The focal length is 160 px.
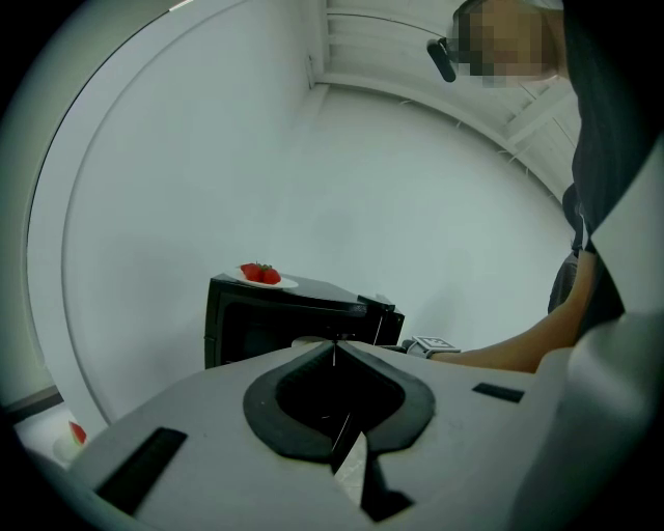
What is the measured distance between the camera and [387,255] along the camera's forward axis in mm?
990

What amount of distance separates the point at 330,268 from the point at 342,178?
617mm

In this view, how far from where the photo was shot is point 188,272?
486mm

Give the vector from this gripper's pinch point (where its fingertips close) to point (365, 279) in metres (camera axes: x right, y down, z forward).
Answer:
(0.204, 0.039, 0.880)

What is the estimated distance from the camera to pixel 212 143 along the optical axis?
0.436 m

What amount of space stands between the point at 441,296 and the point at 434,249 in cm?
34.2

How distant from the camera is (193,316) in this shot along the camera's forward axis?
1.691 feet

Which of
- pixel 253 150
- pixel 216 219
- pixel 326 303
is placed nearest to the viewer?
pixel 326 303

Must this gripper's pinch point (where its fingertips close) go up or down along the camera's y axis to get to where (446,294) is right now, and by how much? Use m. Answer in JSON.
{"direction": "down", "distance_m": 0.158}

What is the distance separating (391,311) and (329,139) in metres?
1.253

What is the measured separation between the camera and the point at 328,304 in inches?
12.70

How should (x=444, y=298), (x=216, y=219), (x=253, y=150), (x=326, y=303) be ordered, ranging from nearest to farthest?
(x=326, y=303) → (x=216, y=219) → (x=253, y=150) → (x=444, y=298)

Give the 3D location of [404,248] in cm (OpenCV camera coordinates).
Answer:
(47.7, -11.2, 99.0)

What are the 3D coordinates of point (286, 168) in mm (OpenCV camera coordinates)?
(-325, -689, 988)

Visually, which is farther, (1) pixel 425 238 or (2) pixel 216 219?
(1) pixel 425 238

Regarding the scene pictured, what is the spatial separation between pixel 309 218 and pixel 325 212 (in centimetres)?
10.9

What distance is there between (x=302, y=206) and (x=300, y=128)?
0.694m

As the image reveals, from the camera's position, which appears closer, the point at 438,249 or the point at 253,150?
the point at 253,150

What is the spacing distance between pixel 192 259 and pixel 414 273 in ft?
3.985

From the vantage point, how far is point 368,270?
990 mm

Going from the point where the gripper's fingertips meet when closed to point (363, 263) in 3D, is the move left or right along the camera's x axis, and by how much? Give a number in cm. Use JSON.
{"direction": "right", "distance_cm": 19.0}

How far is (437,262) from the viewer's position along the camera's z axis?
0.989m

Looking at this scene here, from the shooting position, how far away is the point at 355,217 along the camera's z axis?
992mm

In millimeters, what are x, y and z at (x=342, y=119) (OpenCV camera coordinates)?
(83, -1179, 997)

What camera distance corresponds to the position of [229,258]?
708 millimetres

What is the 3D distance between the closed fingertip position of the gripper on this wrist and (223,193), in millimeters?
790

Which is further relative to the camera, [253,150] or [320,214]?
[320,214]
